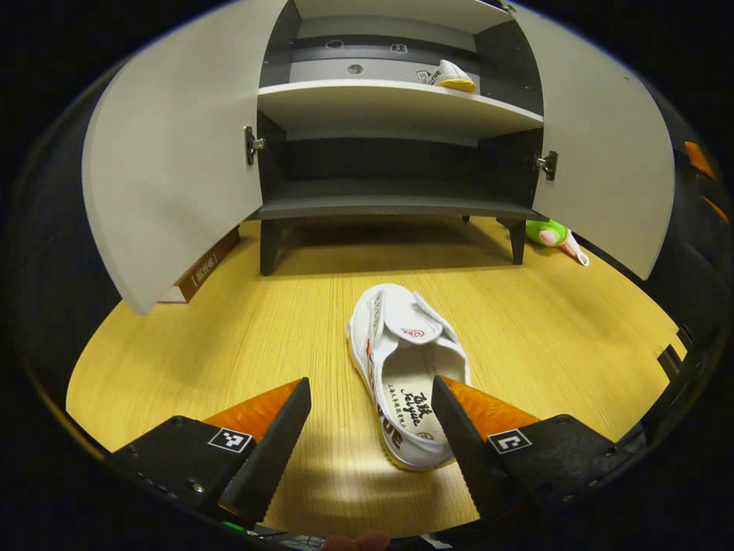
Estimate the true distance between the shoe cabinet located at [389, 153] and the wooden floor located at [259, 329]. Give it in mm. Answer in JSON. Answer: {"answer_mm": 534}
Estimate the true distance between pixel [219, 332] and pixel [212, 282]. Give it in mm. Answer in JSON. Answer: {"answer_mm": 151}
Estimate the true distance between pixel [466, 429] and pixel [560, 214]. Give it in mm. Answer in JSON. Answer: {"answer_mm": 423}
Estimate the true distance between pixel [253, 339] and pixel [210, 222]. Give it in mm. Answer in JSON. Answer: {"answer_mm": 173}
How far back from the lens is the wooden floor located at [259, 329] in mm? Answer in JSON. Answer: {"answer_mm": 300}
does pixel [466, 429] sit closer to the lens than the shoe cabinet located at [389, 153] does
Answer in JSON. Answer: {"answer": true}
